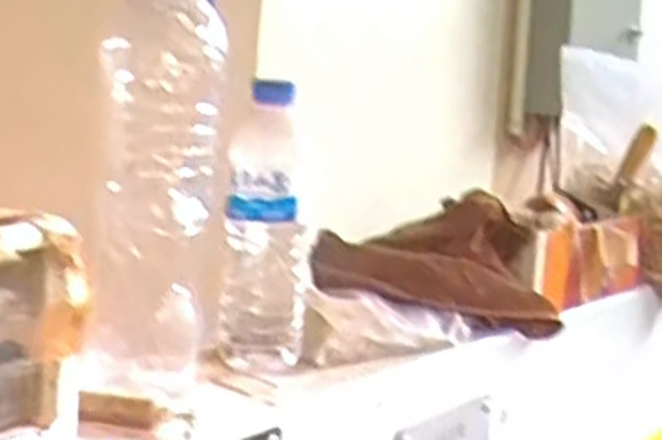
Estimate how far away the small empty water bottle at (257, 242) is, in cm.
76.5
